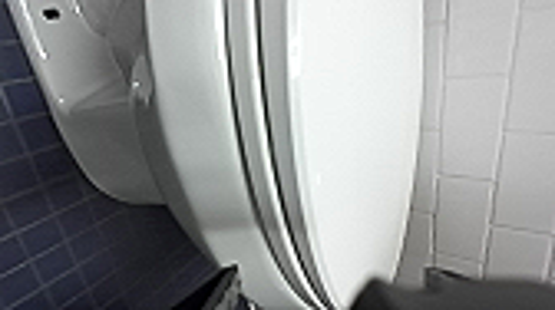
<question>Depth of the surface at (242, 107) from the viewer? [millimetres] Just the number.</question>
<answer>176</answer>
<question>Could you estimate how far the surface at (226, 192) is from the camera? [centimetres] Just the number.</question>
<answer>20.3</answer>
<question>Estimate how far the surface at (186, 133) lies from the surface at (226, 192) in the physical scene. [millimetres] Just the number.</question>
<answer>48</answer>
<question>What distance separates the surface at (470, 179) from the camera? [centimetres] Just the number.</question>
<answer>46.8</answer>
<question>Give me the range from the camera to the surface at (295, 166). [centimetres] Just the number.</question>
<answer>18.2</answer>
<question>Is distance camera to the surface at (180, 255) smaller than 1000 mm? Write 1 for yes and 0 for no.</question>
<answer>1</answer>
